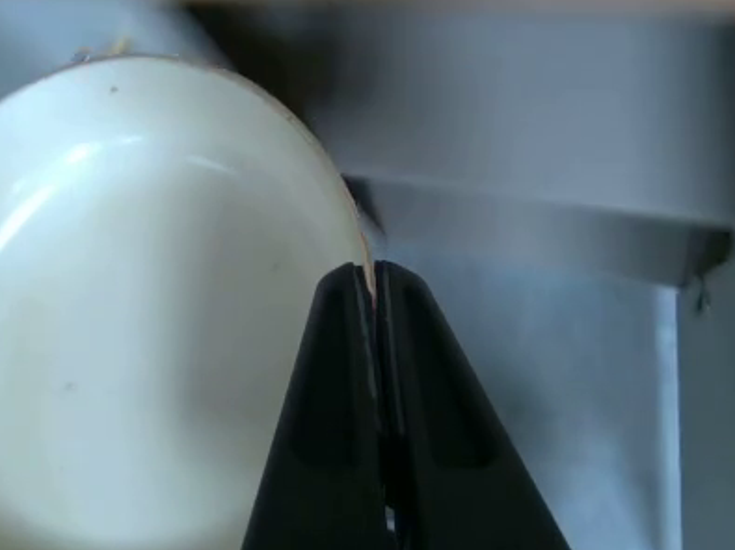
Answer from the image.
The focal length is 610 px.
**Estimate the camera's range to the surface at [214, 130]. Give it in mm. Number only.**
198

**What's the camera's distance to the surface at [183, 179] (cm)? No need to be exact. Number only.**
21

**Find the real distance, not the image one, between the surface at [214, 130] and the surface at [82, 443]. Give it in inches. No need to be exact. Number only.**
4

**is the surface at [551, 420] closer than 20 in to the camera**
no

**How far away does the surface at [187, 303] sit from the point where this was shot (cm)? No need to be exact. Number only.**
20

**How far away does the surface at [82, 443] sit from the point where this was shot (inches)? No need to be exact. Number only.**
8

